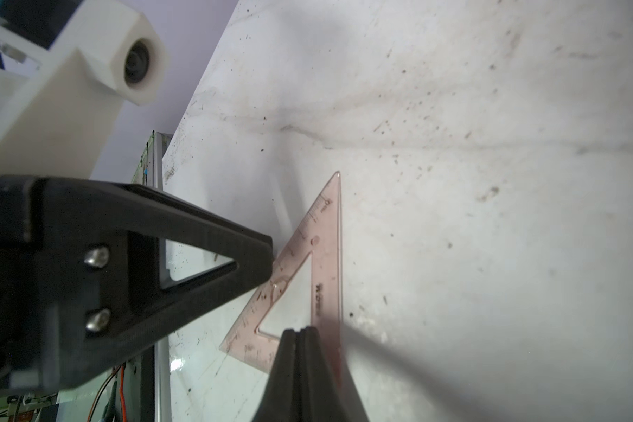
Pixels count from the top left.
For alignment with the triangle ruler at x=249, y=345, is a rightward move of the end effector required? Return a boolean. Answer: false
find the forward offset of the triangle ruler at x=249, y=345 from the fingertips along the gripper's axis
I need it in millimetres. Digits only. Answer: 21
